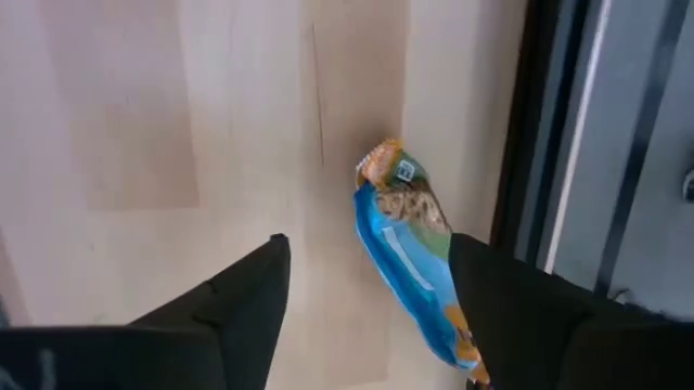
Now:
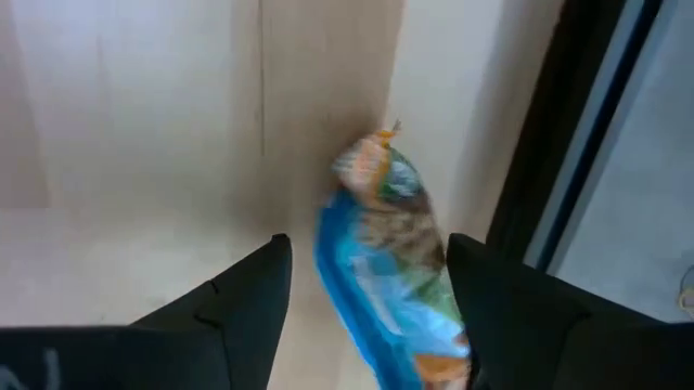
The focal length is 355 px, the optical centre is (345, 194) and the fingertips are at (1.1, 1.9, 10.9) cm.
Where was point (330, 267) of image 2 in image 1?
[371, 234]
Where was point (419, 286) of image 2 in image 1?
[433, 246]
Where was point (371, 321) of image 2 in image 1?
[408, 280]
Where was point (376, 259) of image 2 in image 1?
[399, 228]
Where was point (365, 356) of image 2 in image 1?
[410, 311]
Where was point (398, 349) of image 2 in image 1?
[433, 303]
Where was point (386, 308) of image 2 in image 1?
[416, 268]
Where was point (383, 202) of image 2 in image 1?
[392, 186]
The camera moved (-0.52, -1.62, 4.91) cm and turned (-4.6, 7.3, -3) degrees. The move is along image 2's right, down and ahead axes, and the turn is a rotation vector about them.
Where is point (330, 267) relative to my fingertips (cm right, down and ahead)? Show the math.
Same point in image 1: (371, 234)
Lens distortion: small
With the camera's turn undone = (371, 234) rotated by (4.6, -7.3, 3) degrees = (324, 205)
Shift in y = 205 - 267 = -62 px
Pixels from centre = 205 - 194 = 11 px
Depth = (focal length * move down - pixels from centre * move ahead) / shift = (355 * (-1.62) - 11 * 4.91) / (-62) = (-575.1 - 54.01) / (-62) = -629.11 / (-62) = 10.1 cm
Right of the camera = (x - centre x) * depth / focal length = (330 - 345) * 10.1 / 355 = -0.4 cm
Down from the camera = (y - centre y) * depth / focal length = (267 - 194) * 10.1 / 355 = 2.1 cm
Offset = (right, down, depth) - fingertips = (-0.4, 2.1, 10.1) - (1.1, 1.9, 10.9) = (-1.5, 0.2, -0.8) cm
Would the fingertips close on that exact spot? yes
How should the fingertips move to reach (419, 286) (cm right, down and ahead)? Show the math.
Same point in image 1: (433, 246)
Lens distortion: small
With the camera's turn undone = (433, 246) rotated by (4.6, -7.3, 3) degrees = (384, 220)
Shift in y = 220 - 286 = -66 px
Pixels from centre = 220 - 194 = 26 px
Depth = (focal length * move down - pixels from centre * move ahead) / shift = (355 * (-1.62) - 26 * 4.91) / (-66) = (-575.1 - 127.66) / (-66) = -702.76 / (-66) = 10.6 cm
Right of the camera = (x - centre x) * depth / focal length = (419 - 345) * 10.6 / 355 = 2.2 cm
Down from the camera = (y - centre y) * depth / focal length = (286 - 194) * 10.6 / 355 = 2.7 cm
Offset = (right, down, depth) - fingertips = (2.2, 2.7, 10.6) - (1.1, 1.9, 10.9) = (1.1, 0.8, -0.3) cm
Would the fingertips close on that exact spot? yes
